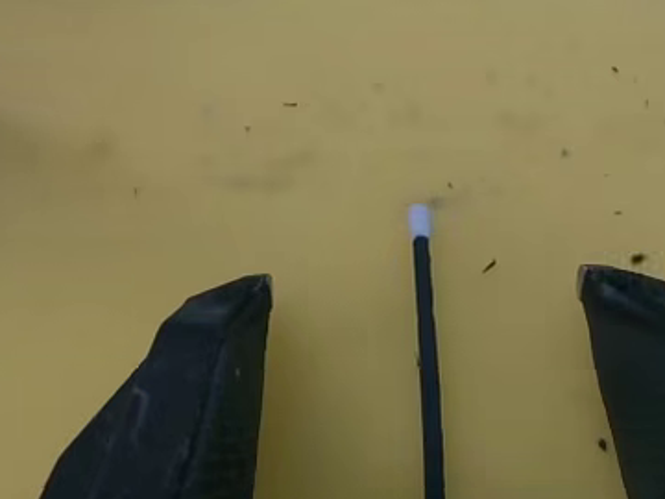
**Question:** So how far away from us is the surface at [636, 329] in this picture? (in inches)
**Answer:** 3.2 in

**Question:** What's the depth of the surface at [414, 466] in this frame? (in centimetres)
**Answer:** 9.3 cm

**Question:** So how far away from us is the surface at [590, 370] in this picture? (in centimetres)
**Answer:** 10.0 cm

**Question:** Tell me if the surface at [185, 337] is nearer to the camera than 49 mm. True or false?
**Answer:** false

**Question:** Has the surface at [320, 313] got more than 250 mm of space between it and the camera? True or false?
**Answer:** false

